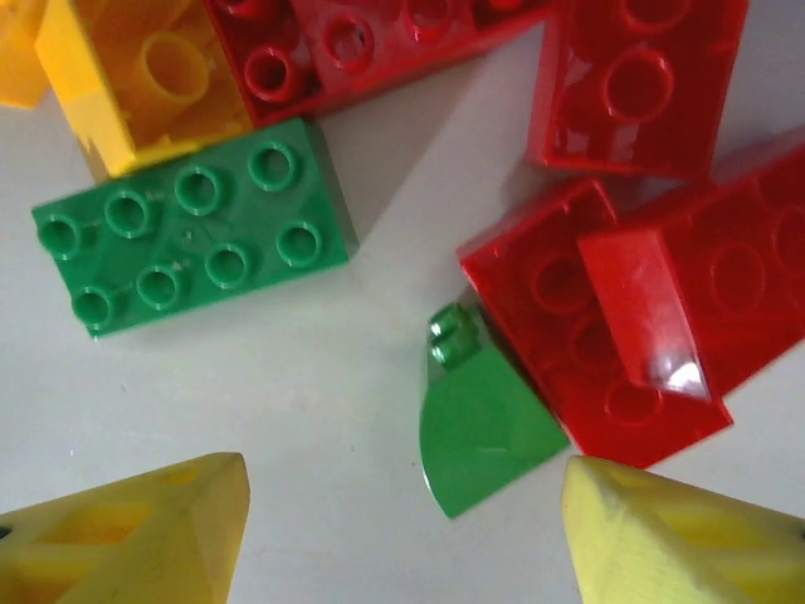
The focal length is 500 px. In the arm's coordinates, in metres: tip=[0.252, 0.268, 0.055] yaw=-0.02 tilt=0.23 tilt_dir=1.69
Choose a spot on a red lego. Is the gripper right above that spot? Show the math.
Red lego: at (635, 72)
Going straight down, the gripper lands at: (408, 452)
Error right in the image ≈ 0.042 m
Error up in the image ≈ 0.075 m
Image right, in the arm's axes = (cos(yaw), sin(yaw)) = (cos(-0.02), sin(-0.02)) = (1.000, -0.020)
Image up, in the arm's axes = (-sin(yaw), cos(yaw)) = (0.020, 1.000)
Move = error right × image right + error up × image up = 0.042 × (1.000, -0.020) + 0.075 × (0.020, 1.000) = (0.044, 0.074) m
New position = tip + move = (0.252, 0.268) + (0.044, 0.074) = (0.296, 0.342) m
Distance to move = √(0.044² + 0.074²) = 0.086 m
Lined up (within 0.02 m)? 0.086 ≥ 0.02, so no
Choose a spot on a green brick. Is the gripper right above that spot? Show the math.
Green brick: at (228, 220)
Going straight down, the gripper lands at: (408, 452)
Error right in the image ≈ -0.038 m
Error up in the image ≈ 0.046 m
Image right, in the arm's axes = (cos(yaw), sin(yaw)) = (cos(-0.02), sin(-0.02)) = (1.000, -0.020)
Image up, in the arm's axes = (-sin(yaw), cos(yaw)) = (0.020, 1.000)
Move = error right × image right + error up × image up = -0.038 × (1.000, -0.020) + 0.046 × (0.020, 1.000) = (-0.037, 0.047) m
New position = tip + move = (0.252, 0.268) + (-0.037, 0.047) = (0.215, 0.315) m
Distance to move = √((-0.037)² + 0.047²) = 0.060 m
Lined up (within 0.02 m)? 0.060 ≥ 0.02, so no
